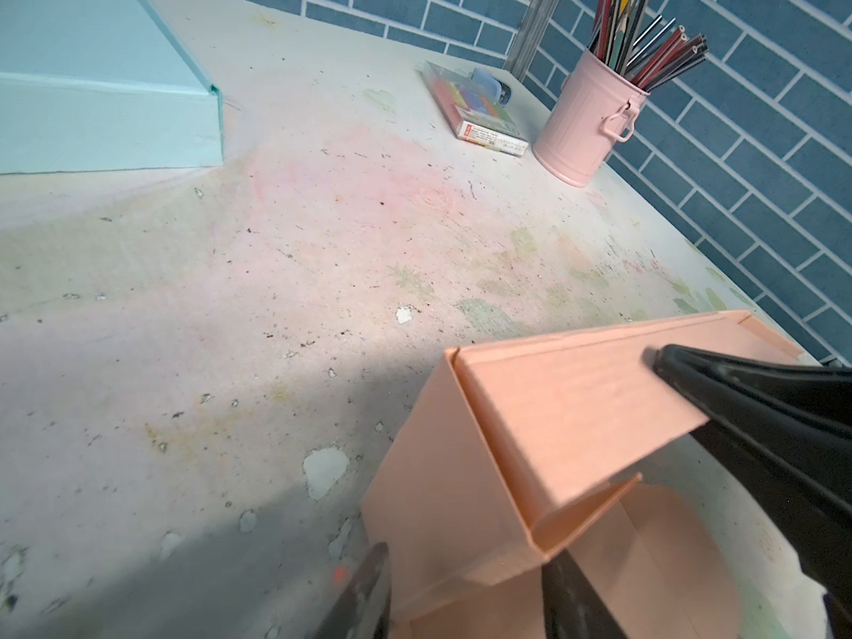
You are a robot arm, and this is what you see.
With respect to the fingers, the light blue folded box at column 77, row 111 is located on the left.
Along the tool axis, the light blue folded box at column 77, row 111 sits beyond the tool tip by 0.144m.
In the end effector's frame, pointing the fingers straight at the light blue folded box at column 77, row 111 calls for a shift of 0.184m left and 0.107m up.
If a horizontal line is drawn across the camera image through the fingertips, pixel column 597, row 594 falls below it.
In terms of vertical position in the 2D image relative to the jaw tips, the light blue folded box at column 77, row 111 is further up.
